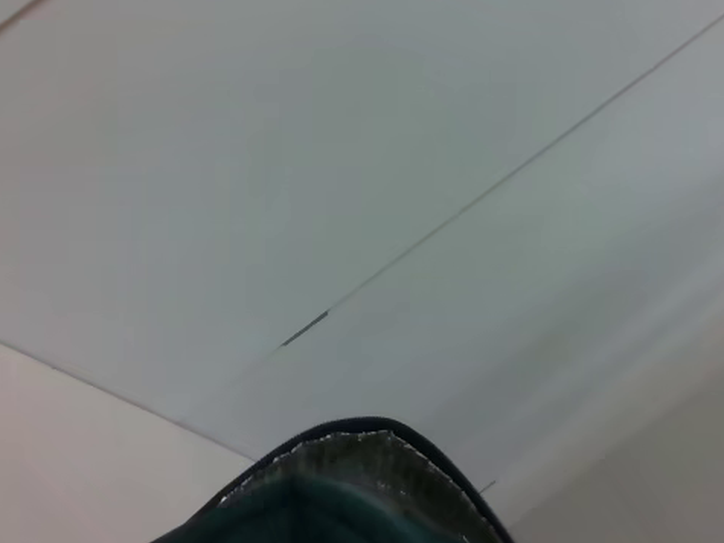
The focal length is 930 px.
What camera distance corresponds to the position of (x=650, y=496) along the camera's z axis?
5.651ft

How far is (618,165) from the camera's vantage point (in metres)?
0.820

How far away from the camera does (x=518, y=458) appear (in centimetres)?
140.4

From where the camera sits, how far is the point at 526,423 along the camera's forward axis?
1282 millimetres

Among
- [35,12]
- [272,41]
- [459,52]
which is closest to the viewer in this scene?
[35,12]

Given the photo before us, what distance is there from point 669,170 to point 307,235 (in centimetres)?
42.0

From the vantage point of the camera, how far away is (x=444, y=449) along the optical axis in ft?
3.829

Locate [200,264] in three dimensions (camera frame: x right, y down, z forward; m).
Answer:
(-0.104, -0.005, 0.603)

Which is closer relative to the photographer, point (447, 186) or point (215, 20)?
point (215, 20)

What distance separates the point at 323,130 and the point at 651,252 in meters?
0.590

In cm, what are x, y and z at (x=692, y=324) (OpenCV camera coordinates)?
(48.9, 7.8, 136.3)

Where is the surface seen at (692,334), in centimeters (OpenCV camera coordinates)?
(50.5, 9.7, 141.0)

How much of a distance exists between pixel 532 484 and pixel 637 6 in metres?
1.092

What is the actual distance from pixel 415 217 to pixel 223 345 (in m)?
0.172

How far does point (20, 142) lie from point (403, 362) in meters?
0.513

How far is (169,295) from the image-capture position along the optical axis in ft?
2.007

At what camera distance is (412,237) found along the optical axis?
28.45 inches

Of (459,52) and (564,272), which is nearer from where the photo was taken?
(459,52)

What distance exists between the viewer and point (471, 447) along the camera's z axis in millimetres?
1229

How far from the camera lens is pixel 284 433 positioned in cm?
87.6

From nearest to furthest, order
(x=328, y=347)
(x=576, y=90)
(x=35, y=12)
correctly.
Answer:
1. (x=35, y=12)
2. (x=576, y=90)
3. (x=328, y=347)

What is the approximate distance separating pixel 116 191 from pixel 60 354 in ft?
0.463

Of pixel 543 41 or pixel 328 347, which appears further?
pixel 328 347
